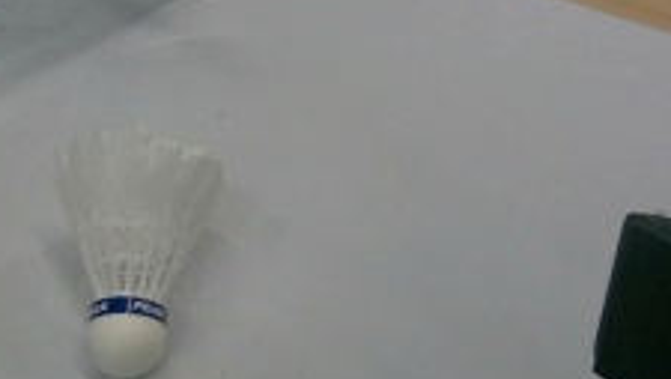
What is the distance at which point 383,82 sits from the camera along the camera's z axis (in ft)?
1.124

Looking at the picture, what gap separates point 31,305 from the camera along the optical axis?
228 millimetres

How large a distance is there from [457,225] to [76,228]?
148mm

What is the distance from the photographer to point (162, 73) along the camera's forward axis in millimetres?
344

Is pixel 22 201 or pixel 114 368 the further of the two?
pixel 22 201

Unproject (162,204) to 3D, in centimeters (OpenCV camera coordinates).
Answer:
(-6.0, 0.5, 22.0)

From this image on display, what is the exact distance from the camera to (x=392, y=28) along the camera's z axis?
0.380 metres

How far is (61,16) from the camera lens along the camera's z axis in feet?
1.278

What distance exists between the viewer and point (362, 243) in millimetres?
259

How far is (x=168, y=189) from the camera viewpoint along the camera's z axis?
22.1cm

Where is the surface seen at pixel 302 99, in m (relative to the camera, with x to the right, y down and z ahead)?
(-0.017, -0.044, 0.330)

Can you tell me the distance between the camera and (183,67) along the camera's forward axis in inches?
13.76

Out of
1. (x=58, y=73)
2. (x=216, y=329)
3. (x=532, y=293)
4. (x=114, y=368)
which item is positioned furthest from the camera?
(x=58, y=73)

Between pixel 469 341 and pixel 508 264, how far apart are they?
4.1cm

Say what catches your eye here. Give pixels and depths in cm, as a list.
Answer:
- shuttlecock [129,252]: 21.1 cm

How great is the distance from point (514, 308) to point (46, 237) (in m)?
0.184

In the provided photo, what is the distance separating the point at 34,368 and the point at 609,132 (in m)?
0.263

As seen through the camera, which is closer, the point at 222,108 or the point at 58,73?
the point at 222,108
